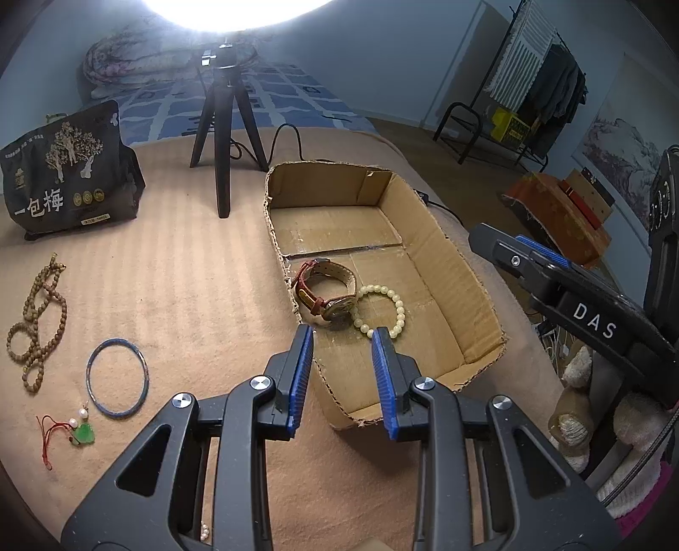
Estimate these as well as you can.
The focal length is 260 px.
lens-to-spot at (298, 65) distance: 116.7 centimeters.
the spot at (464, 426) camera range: 6.1 centimeters.
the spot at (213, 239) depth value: 26.0 centimeters.
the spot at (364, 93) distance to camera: 147.5 centimeters.
